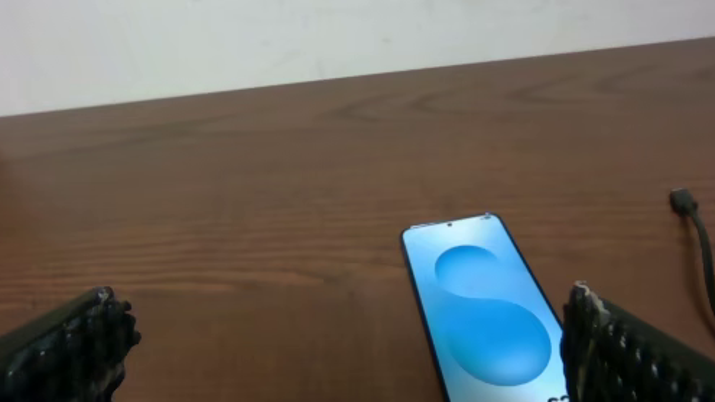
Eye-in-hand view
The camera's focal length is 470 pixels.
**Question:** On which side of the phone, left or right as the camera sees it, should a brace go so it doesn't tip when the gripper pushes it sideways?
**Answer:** right

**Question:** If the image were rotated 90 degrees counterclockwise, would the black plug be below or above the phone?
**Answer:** above

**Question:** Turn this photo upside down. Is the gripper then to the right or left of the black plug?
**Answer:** right

